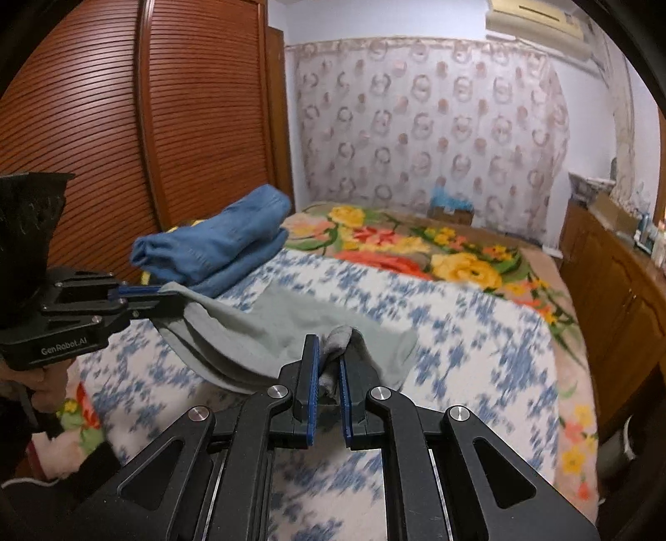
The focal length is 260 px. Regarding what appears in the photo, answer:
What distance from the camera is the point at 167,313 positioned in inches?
6.30

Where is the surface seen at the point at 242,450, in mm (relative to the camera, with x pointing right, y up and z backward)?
(-22, -45, -53)

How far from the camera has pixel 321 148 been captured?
2.075m

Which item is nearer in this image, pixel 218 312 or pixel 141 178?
pixel 218 312

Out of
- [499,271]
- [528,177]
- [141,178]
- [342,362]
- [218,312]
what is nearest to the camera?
[342,362]

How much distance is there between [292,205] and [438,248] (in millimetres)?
1638

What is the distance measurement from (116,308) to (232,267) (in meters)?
0.303

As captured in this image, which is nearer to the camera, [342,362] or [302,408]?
[302,408]

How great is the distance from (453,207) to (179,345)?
1907 mm

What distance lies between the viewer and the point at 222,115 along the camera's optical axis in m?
0.924

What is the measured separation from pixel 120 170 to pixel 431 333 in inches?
40.68

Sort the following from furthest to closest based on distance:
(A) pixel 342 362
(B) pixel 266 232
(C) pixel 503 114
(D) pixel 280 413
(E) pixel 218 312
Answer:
(C) pixel 503 114
(B) pixel 266 232
(E) pixel 218 312
(A) pixel 342 362
(D) pixel 280 413

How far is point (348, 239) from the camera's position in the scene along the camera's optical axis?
1183mm

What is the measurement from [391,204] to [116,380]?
2.136 meters

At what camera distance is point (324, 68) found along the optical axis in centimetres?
165.0

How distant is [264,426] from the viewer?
0.206 feet

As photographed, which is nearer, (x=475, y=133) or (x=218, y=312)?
(x=218, y=312)

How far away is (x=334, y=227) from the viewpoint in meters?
1.273

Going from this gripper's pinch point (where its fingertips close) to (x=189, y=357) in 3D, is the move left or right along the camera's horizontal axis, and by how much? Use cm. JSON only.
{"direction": "left", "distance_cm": 9.8}

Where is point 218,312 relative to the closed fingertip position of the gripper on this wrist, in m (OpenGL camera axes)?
(-0.086, 0.008, -0.059)

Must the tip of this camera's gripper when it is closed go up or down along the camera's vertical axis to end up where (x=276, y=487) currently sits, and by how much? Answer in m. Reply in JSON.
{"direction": "down", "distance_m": 0.147}

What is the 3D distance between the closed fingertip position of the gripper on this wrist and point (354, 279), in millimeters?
303

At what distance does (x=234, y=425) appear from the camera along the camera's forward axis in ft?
0.217

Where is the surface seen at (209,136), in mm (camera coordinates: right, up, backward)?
(-503, 599, -901)

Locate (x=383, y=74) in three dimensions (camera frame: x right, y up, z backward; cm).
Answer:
(44.2, 156.1, -149.9)

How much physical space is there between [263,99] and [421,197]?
1405mm

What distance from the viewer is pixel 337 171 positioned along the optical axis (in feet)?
6.991
